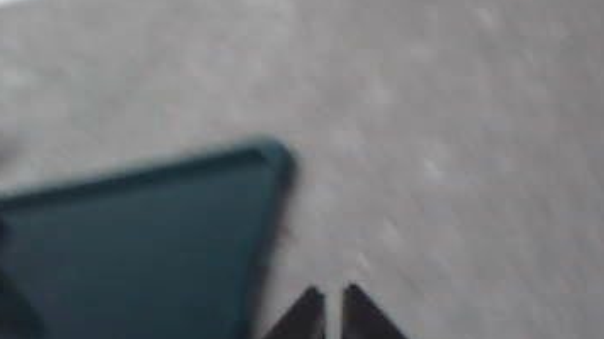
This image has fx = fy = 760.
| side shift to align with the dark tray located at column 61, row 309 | 12.7 centimeters left |
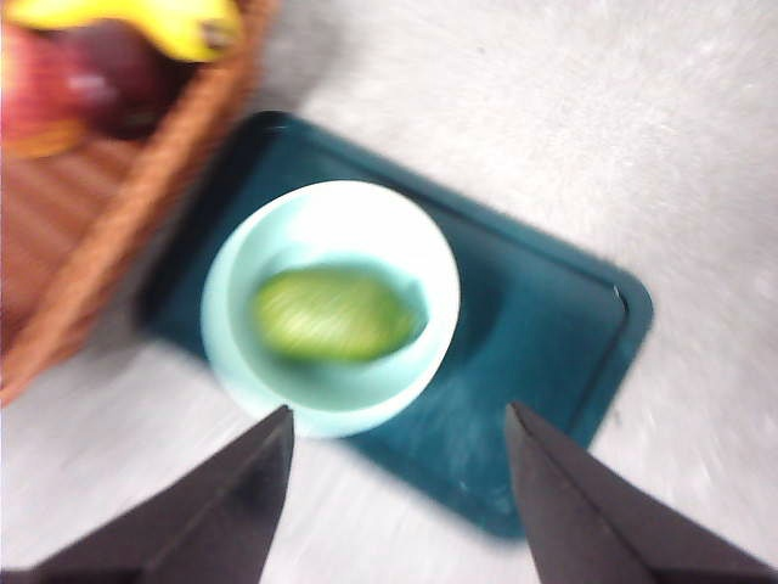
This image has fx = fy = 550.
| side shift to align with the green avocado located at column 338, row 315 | 2.9 centimeters left |
